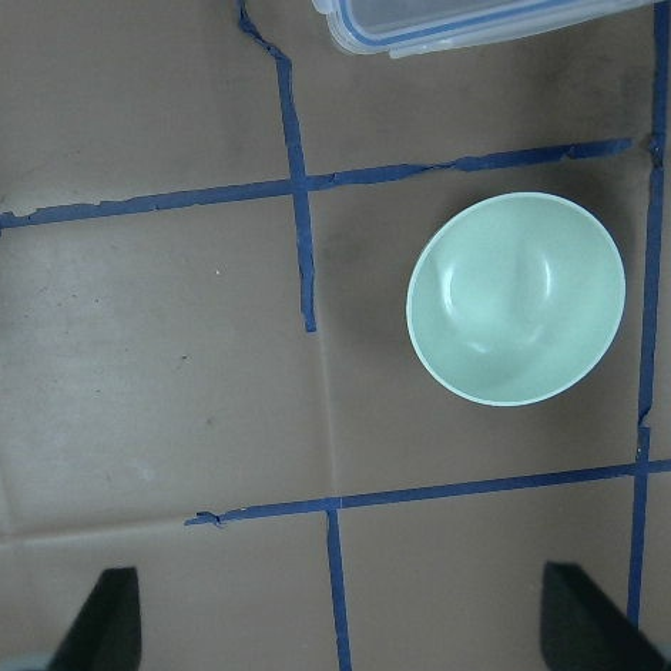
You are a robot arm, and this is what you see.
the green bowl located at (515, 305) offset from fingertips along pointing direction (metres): 0.30
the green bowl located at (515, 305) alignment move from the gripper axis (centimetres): 14 right, 6 up
